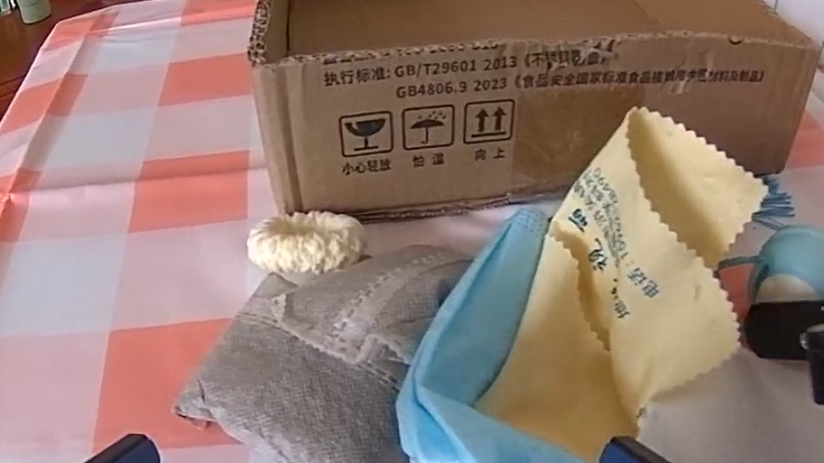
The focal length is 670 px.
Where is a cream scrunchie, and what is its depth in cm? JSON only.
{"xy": [305, 243], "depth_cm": 24.8}
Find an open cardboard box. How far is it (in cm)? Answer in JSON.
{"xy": [533, 127], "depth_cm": 26.1}
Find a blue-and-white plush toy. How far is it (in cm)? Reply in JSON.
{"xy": [804, 267], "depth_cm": 20.6}
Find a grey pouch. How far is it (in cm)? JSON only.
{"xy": [317, 390], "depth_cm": 20.1}
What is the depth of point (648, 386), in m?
0.19
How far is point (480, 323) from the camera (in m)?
0.19
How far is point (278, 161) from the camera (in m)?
0.26
